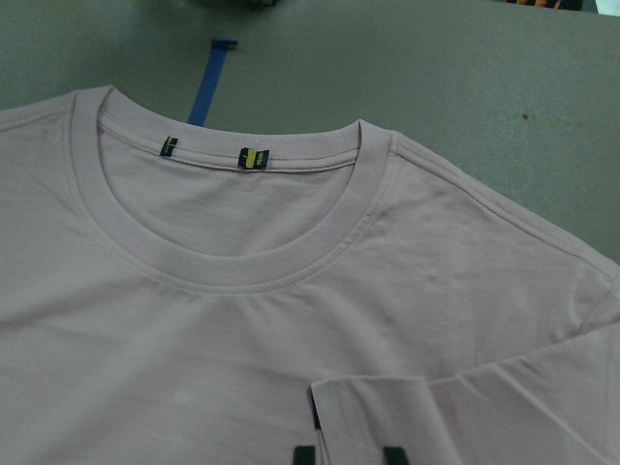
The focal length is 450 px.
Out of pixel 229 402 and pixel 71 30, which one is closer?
pixel 229 402

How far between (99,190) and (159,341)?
9.5cm

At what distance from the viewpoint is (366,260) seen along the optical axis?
0.235 meters

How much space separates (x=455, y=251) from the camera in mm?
234

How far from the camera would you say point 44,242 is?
249mm

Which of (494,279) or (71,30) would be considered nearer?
(494,279)

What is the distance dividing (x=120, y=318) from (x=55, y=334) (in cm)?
3.5

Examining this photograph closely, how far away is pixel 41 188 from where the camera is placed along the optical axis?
0.260 m

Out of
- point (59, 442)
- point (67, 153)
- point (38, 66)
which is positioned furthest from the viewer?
point (38, 66)

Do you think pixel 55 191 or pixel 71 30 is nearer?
pixel 55 191

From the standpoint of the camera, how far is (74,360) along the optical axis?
0.229 m

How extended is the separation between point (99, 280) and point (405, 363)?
0.166 meters

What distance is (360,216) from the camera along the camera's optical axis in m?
0.243

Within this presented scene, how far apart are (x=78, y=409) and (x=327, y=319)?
0.431ft

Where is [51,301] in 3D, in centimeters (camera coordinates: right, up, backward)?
(-13.9, -3.8, -23.9)

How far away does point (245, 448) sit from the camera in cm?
21.2

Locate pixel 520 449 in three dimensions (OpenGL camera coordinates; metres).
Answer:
(0.096, -0.100, -0.204)

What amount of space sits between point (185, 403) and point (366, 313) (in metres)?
0.100

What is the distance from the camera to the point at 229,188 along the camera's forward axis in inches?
9.95

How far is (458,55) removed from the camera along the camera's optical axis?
0.884ft

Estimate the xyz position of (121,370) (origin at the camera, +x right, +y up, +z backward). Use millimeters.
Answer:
(-96, -70, -226)

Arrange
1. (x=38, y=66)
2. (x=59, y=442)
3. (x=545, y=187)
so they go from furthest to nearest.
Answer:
(x=38, y=66) → (x=545, y=187) → (x=59, y=442)

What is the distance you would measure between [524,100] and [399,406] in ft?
0.603
